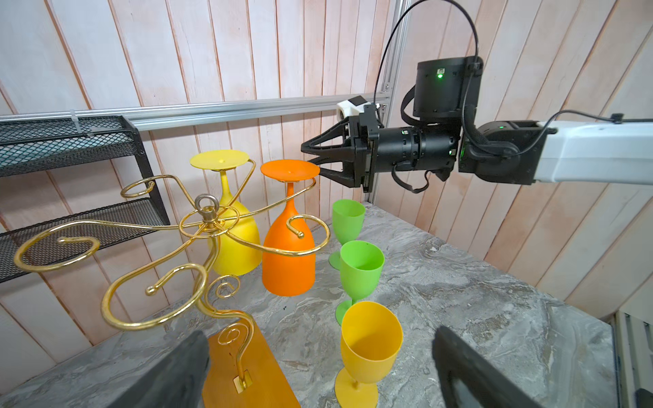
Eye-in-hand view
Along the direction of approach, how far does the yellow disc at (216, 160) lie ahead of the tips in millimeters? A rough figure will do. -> 220 mm
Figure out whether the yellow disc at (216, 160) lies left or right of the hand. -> left
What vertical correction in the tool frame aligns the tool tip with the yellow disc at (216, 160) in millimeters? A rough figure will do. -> up by 9 mm
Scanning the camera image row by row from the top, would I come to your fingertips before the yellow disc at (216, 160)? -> no
